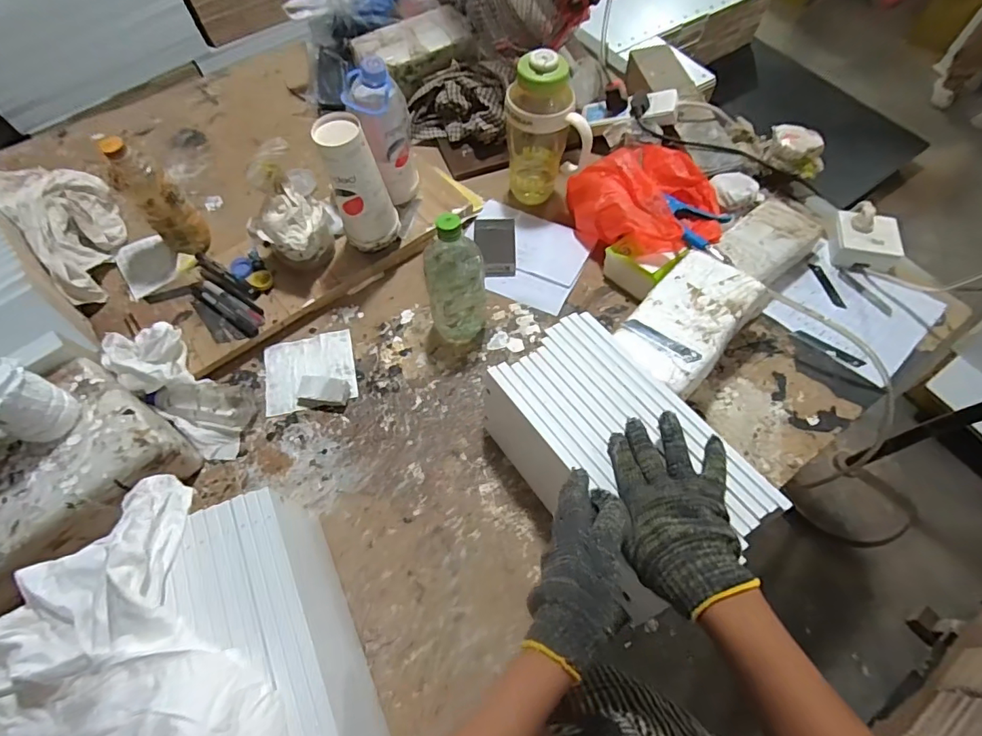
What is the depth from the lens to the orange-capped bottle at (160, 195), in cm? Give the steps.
Opposite edges: (99, 137), (206, 252)
True size across the view ≈ 23.3 cm
Size in pixels = √((206 − 99)² + (252 − 137)²) = 157 px
Focal length ≈ 500 px
Depth = focal length × true size ÷ size in pixels = 500 × 23.3 ÷ 157 = 74.2 cm
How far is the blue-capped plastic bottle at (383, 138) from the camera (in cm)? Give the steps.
Opposite edges: (353, 69), (415, 196)
True size across the view ≈ 21.1 cm
Size in pixels = √((415 − 353)² + (196 − 69)²) = 141 px
Depth = focal length × true size ÷ size in pixels = 500 × 21.1 ÷ 141 = 74.8 cm
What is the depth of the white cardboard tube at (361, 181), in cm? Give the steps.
Opposite edges: (333, 112), (382, 249)
True size across the view ≈ 20.6 cm
Size in pixels = √((382 − 333)² + (249 − 112)²) = 145 px
Depth = focal length × true size ÷ size in pixels = 500 × 20.6 ÷ 145 = 71.0 cm
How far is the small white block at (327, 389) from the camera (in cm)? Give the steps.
Opposite edges: (297, 391), (350, 393)
True size across the view ≈ 7.4 cm
Size in pixels = √((350 − 297)² + (393 − 391)²) = 53 px
Depth = focal length × true size ÷ size in pixels = 500 × 7.4 ÷ 53 = 69.8 cm
